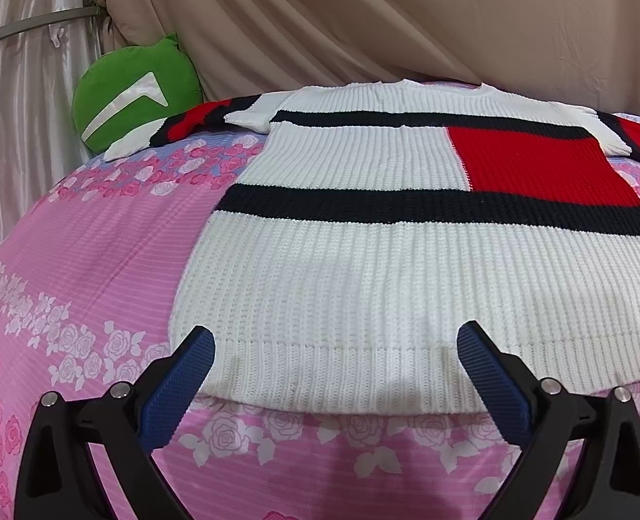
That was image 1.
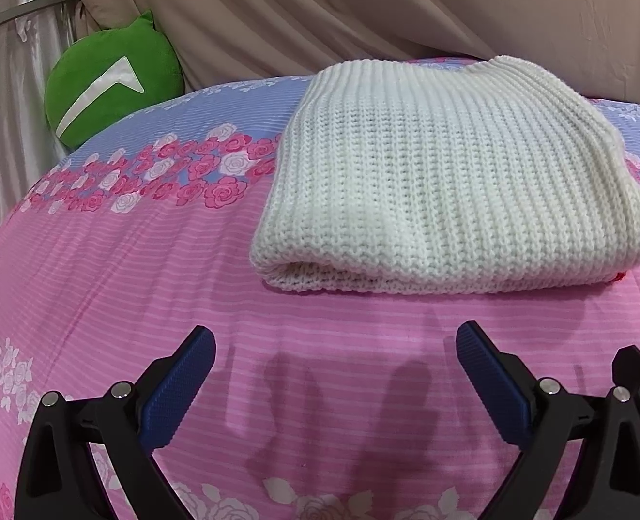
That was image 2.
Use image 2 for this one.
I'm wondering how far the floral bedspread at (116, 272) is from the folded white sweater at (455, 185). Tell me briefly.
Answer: Best guess: 23.5 centimetres.
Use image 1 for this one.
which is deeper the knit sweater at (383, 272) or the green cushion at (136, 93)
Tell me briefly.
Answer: The green cushion lies farther out.
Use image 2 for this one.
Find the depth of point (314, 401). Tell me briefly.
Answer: The camera is 11.7 centimetres from point (314, 401).
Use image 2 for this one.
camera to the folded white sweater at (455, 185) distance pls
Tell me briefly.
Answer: Depth: 12.6 centimetres.
